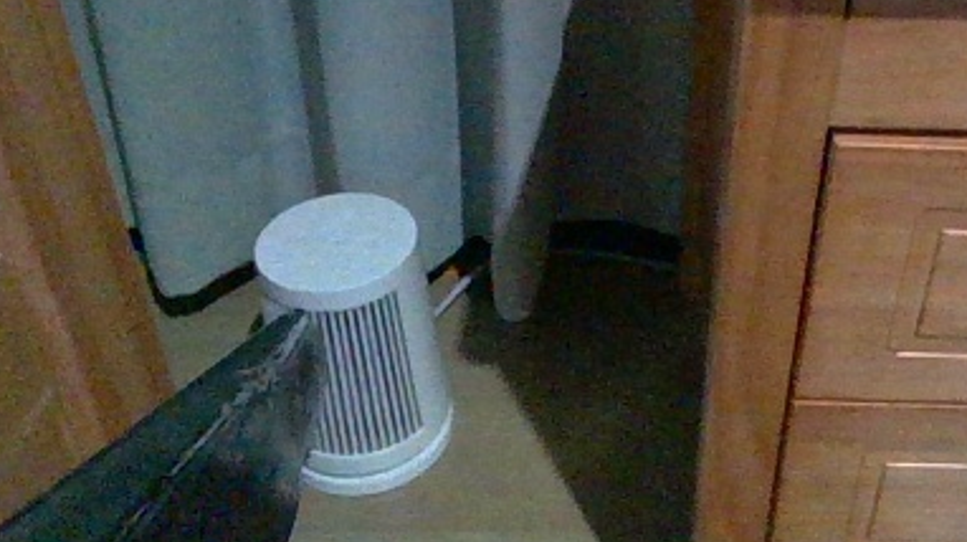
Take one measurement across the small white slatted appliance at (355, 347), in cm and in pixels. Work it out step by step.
Physical size: about 22.4 cm
Edges: (326, 199), (384, 489)
Apparent size = sqrt((384 - 326)^2 + (489 - 199)^2) = 296 px
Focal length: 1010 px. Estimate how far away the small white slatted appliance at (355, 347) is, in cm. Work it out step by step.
Distance from the camera = focal length * physical size / apparent size = 1010 * 22.4 / 296 = 76.4 cm
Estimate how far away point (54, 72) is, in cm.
38.4
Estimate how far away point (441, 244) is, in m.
0.856
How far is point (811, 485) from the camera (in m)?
0.505
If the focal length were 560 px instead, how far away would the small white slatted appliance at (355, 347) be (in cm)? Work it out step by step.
Distance from the camera = focal length * physical size / apparent size = 560 * 22.4 / 296 = 42.4 cm
